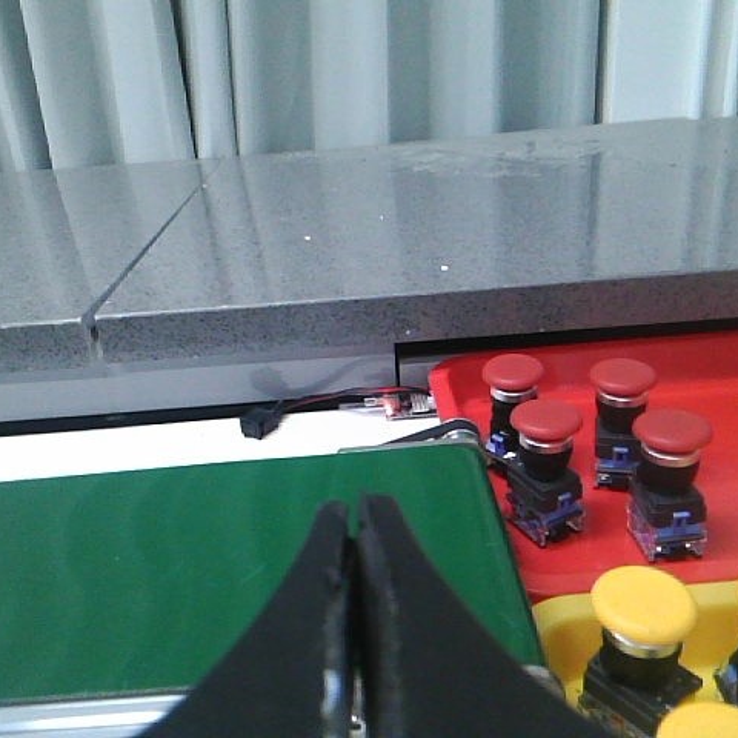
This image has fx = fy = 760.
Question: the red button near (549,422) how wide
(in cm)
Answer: Around 3.7 centimeters

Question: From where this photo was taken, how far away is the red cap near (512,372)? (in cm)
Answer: Around 45.9 centimeters

